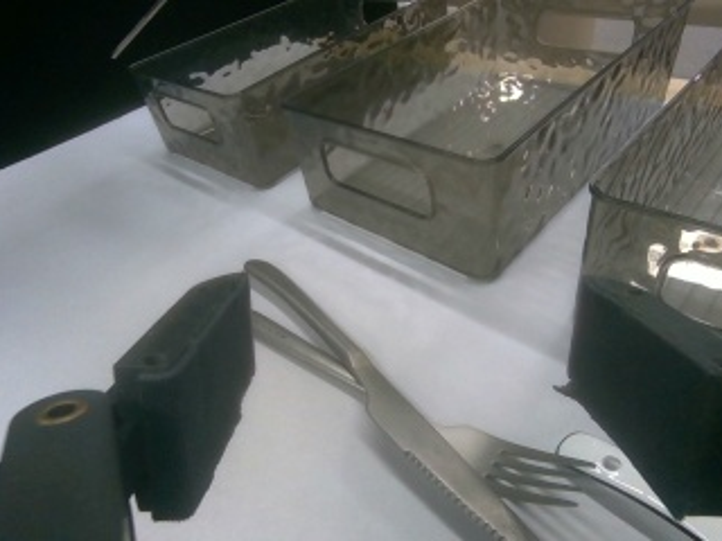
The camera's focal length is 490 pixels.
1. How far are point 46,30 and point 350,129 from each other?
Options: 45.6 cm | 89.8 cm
45.6 cm
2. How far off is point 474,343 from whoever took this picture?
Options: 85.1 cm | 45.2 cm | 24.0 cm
24.0 cm
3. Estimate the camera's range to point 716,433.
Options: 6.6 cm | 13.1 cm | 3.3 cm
6.6 cm
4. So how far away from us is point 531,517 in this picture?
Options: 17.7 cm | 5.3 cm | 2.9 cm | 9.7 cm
17.7 cm
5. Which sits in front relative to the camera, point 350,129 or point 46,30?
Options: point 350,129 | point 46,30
point 350,129
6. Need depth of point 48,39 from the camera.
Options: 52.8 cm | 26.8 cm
52.8 cm
